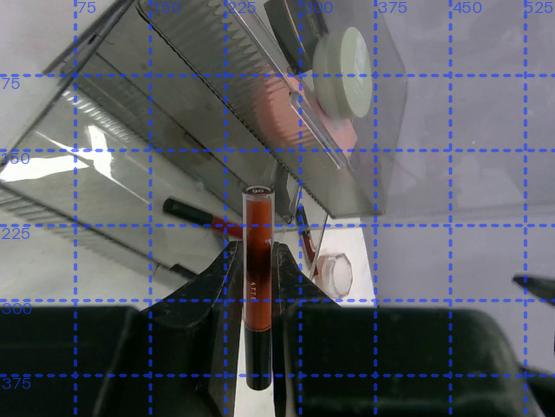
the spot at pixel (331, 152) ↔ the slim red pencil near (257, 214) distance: 0.12 m.
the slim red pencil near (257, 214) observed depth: 0.14 m.
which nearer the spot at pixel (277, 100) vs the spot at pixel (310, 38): The spot at pixel (277, 100).
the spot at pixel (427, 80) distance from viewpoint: 0.58 m.
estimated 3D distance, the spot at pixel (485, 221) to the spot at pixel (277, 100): 0.52 m.
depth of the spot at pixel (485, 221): 0.58 m.
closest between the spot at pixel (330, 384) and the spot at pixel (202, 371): The spot at pixel (330, 384).
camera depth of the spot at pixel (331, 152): 0.24 m.
